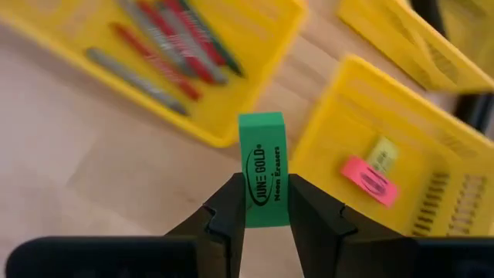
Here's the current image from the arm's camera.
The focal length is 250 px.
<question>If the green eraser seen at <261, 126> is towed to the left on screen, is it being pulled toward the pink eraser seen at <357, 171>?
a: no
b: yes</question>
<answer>a: no</answer>
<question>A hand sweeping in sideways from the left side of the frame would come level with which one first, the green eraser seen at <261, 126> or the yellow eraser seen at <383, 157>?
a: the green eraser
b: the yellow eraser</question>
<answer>a: the green eraser</answer>
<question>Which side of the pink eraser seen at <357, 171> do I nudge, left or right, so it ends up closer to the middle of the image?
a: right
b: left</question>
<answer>a: right</answer>
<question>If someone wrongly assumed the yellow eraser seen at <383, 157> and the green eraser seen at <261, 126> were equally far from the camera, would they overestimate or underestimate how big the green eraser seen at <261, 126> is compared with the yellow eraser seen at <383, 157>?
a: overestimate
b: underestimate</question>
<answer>a: overestimate</answer>
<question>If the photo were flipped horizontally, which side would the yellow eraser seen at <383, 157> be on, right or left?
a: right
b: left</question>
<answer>b: left</answer>
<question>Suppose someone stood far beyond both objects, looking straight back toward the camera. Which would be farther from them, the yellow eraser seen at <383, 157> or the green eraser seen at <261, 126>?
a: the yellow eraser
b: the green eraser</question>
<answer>b: the green eraser</answer>
